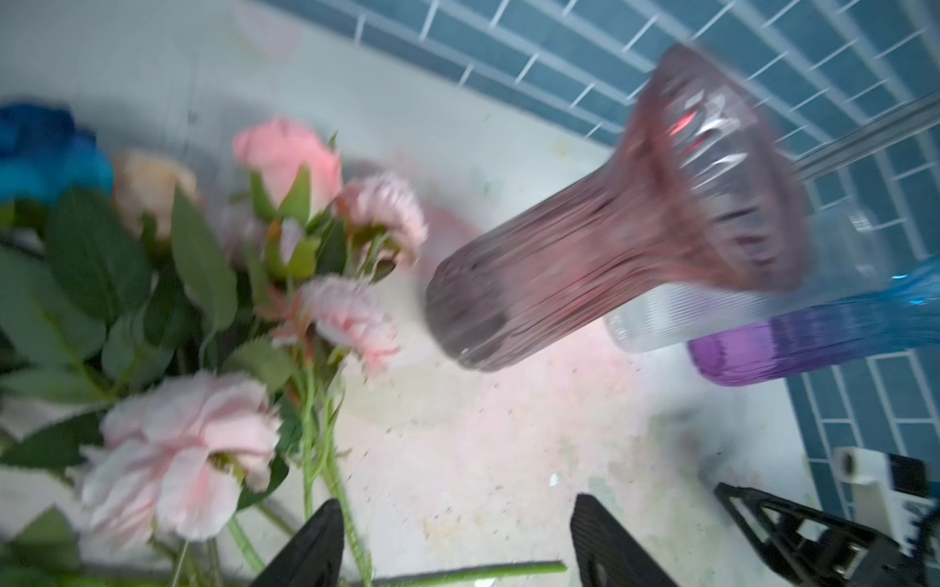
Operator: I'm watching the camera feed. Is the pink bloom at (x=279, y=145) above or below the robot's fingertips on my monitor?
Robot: above
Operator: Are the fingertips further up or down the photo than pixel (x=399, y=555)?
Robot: up
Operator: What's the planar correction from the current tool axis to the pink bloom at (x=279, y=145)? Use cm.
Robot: left by 11.4 and up by 8.3
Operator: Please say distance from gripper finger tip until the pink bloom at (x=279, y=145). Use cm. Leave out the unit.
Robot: 21.9
